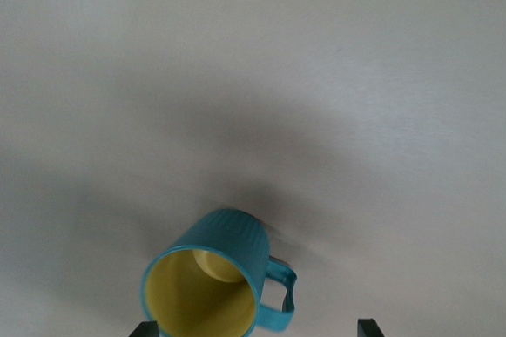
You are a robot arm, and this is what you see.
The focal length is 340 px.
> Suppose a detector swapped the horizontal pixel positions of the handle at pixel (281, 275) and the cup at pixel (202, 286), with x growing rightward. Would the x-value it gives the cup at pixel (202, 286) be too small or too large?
Too large.
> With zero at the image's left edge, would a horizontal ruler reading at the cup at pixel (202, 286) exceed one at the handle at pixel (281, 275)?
No.
